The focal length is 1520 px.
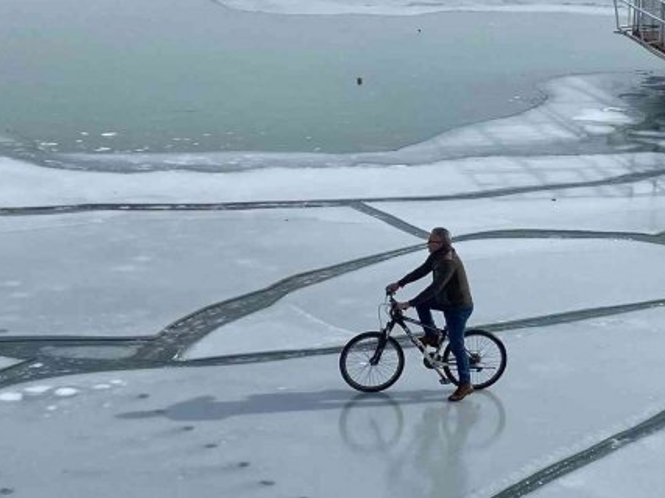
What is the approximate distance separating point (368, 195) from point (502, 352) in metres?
5.56

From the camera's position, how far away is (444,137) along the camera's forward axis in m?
18.5

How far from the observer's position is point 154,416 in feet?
32.5

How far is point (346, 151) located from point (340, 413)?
7976 mm

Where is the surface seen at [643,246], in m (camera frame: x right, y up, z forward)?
(2.88, 0.02, 13.91)

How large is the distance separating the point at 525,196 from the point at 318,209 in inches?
89.1

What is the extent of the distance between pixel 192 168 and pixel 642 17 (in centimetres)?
869

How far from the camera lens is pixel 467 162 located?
17.2 metres

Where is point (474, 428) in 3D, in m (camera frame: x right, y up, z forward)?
(0.91, -1.16, 9.76)

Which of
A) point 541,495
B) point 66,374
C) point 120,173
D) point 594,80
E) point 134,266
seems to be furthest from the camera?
point 594,80

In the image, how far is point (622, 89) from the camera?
21.6 meters

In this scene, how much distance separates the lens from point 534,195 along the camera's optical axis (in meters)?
15.9

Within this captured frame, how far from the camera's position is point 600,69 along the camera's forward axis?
75.7ft

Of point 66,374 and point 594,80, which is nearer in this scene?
point 66,374

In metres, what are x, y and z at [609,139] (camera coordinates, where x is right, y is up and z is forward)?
(3.41, 1.35, 18.54)

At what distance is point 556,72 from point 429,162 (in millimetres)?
6133

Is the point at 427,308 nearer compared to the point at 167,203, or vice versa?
the point at 427,308

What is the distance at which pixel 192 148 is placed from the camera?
17.6 m

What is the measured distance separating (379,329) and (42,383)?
257 centimetres

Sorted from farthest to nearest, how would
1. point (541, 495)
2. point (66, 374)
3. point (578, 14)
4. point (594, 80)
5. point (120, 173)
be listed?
point (578, 14), point (594, 80), point (120, 173), point (66, 374), point (541, 495)

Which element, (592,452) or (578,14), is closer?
(592,452)

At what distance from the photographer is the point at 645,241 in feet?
46.2

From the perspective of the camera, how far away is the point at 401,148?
1788 cm
